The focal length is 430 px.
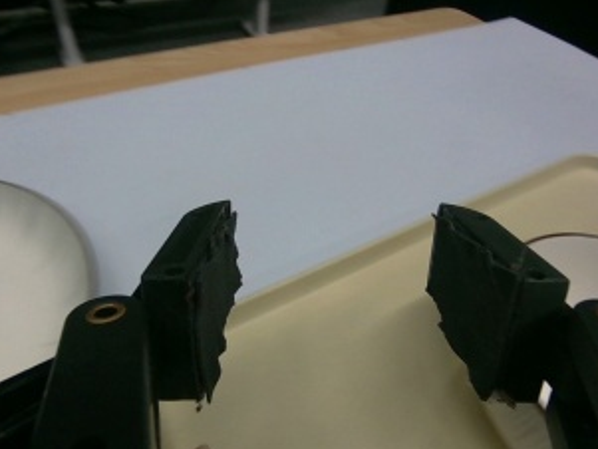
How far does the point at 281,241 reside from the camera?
261 millimetres

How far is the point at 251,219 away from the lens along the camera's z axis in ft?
0.890

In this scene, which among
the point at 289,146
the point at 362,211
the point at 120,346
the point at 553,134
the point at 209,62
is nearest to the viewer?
the point at 120,346

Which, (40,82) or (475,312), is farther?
(40,82)

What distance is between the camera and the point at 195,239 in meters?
0.084

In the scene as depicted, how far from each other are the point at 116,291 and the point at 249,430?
0.101 metres

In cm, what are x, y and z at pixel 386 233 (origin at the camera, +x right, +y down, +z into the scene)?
(5.6, 0.6, 27.6)

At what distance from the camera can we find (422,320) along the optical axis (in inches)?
9.02

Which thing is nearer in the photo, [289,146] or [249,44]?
[289,146]

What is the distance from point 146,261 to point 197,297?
179 millimetres

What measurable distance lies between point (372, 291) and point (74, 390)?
0.646 feet

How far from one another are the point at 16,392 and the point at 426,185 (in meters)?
0.288

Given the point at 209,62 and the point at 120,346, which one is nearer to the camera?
the point at 120,346

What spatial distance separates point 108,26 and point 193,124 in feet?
5.604

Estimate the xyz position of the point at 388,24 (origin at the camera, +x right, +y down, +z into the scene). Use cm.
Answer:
(11.7, -26.1, 56.3)

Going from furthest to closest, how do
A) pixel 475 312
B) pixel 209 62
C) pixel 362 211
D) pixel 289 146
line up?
pixel 209 62
pixel 289 146
pixel 362 211
pixel 475 312

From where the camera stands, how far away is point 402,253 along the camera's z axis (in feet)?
0.853

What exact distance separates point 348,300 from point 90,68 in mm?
347

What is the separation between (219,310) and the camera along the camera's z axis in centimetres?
8.7

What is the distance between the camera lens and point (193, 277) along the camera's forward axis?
0.244ft

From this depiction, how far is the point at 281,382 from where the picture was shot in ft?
0.649

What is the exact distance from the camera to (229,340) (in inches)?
8.23

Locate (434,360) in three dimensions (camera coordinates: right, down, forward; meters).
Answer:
(0.067, 0.067, 0.214)
